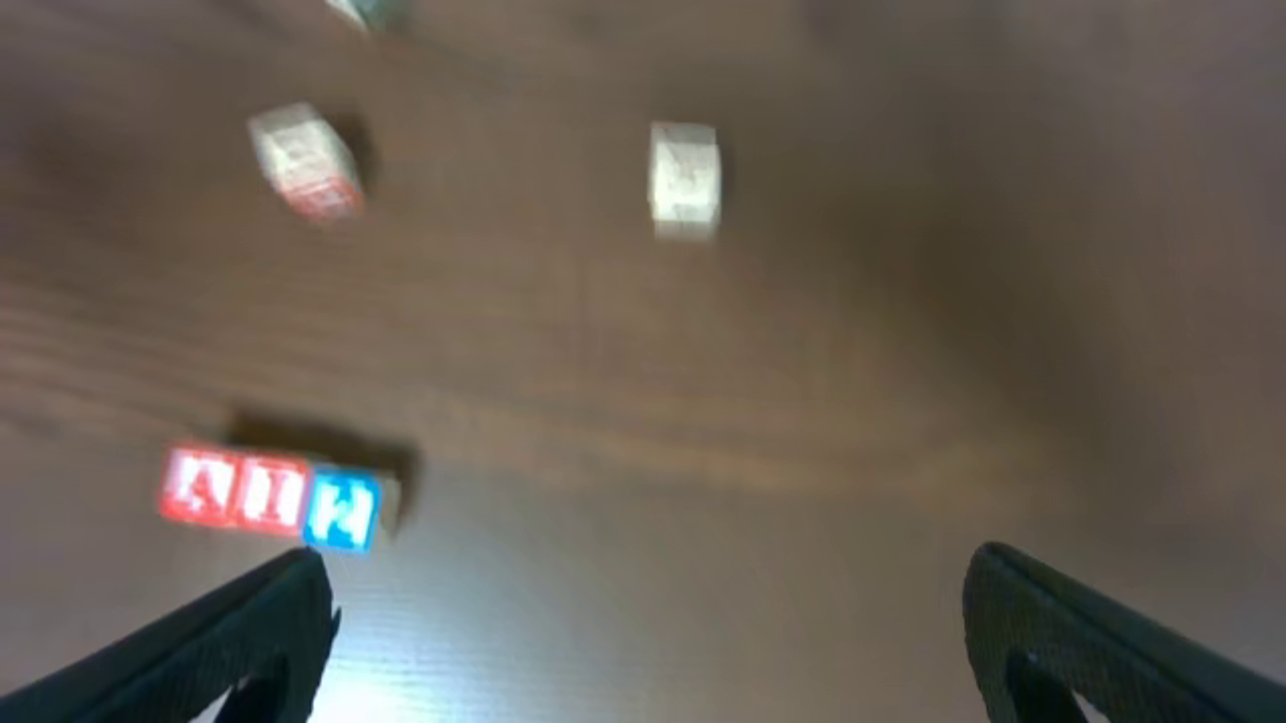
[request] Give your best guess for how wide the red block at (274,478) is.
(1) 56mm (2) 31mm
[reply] 2
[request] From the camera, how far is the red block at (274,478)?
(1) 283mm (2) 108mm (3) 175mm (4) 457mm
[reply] 1
